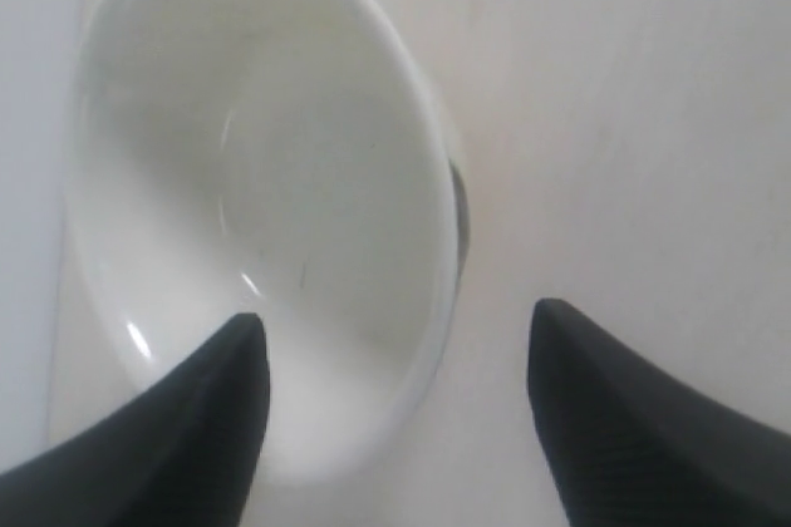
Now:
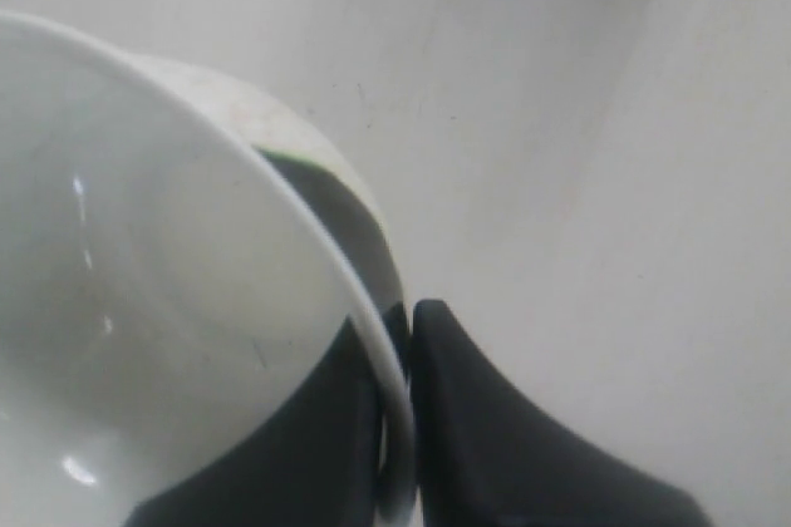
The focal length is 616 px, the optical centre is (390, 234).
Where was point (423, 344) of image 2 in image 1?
on the gripper
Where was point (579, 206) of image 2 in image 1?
out of view
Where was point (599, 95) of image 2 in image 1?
out of view
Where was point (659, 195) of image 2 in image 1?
out of view
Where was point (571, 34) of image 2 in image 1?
out of view
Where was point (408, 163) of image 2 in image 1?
out of view
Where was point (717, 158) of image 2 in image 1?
out of view
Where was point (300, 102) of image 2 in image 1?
out of view
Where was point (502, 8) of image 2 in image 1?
out of view
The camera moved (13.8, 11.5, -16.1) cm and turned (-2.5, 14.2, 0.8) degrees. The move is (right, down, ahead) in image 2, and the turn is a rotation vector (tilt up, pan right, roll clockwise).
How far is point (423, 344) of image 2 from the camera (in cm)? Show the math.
In image 1: it moves with the camera, so can't triangulate
Estimated depth ≈ 10.3 cm
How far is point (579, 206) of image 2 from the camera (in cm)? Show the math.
In image 1: out of view, so can't triangulate
Estimated depth ≈ 26.5 cm
